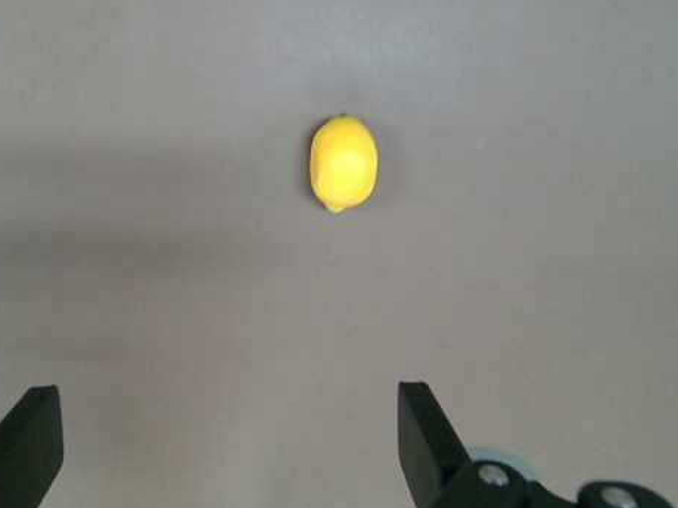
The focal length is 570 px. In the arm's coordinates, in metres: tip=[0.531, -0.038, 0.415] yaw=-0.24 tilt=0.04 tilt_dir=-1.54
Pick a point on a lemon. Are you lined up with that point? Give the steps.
Lemon: pixel (344, 162)
Spot straight below the gripper: (247, 181)
Gap right in the picture ≈ 0.087 m
Gap up in the picture ≈ 0.024 m
Picture right, in the arm's axes = (cos(yaw), sin(yaw)) = (cos(-0.24), sin(-0.24)) = (0.971, -0.238)
Picture up, in the arm's axes = (-sin(yaw), cos(yaw)) = (0.238, 0.971)
Move = gap right × picture right + gap up × picture up = 0.087 × (0.971, -0.238) + 0.024 × (0.238, 0.971) = (0.090, 0.003) m
New position = tip + move = (0.531, -0.038) + (0.090, 0.003) = (0.621, -0.035) m
Distance to move = √(0.090² + 0.003²) = 0.090 m
Lined up (within 0.02 m)? 0.090 ≥ 0.02, so no
